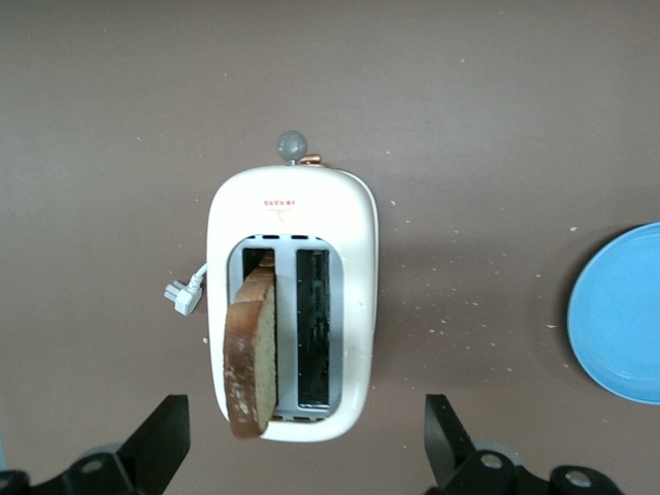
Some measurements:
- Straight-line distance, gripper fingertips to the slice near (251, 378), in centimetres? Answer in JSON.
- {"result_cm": 8.7}
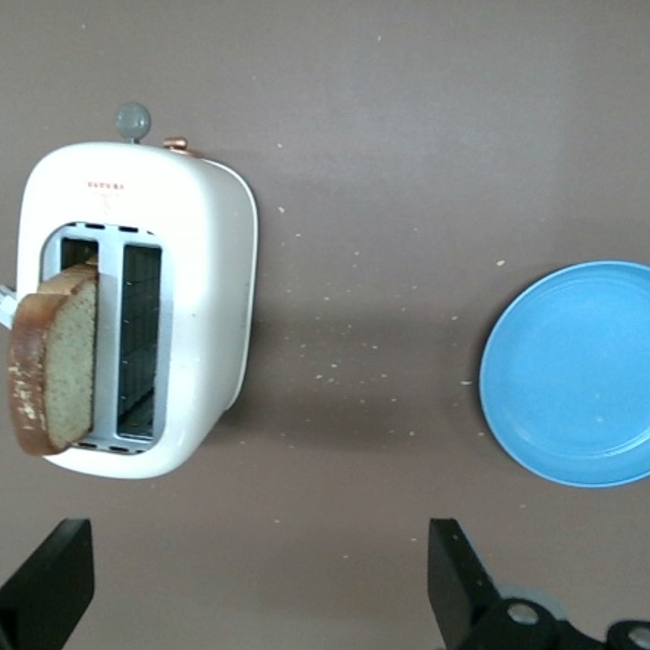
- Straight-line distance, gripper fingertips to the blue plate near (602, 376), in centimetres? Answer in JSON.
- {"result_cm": 43.1}
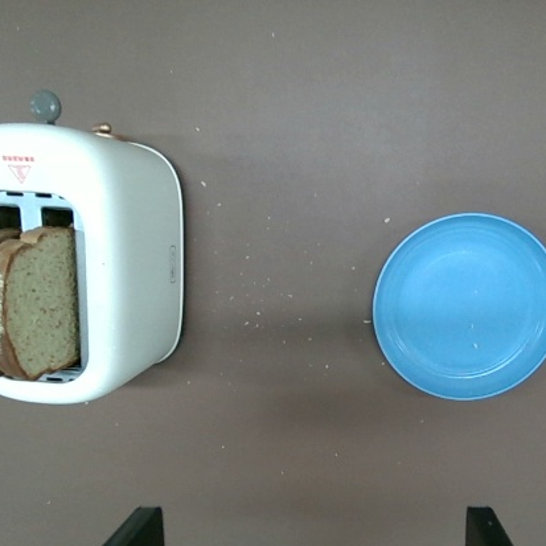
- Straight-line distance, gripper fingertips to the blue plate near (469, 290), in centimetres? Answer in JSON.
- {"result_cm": 41.9}
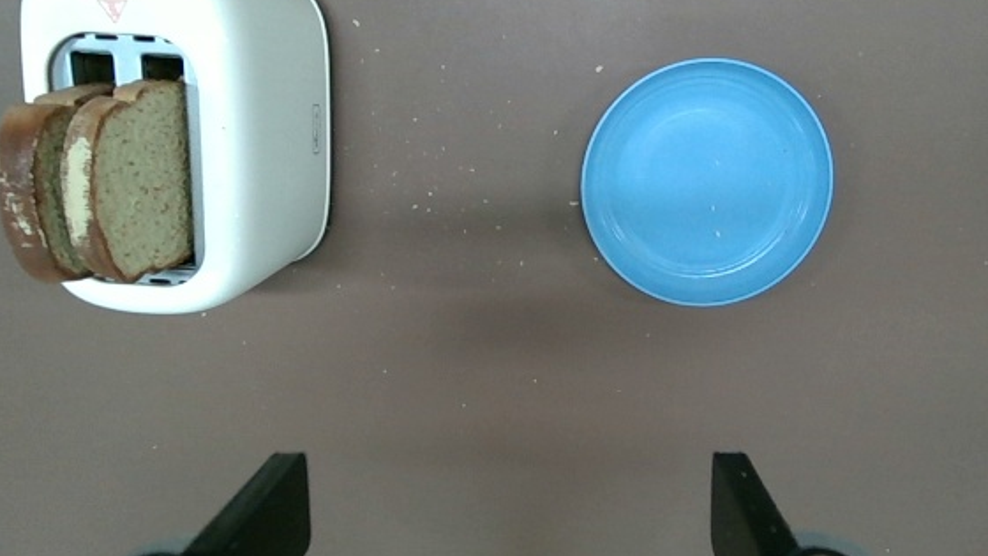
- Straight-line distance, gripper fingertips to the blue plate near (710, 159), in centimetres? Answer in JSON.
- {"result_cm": 42.3}
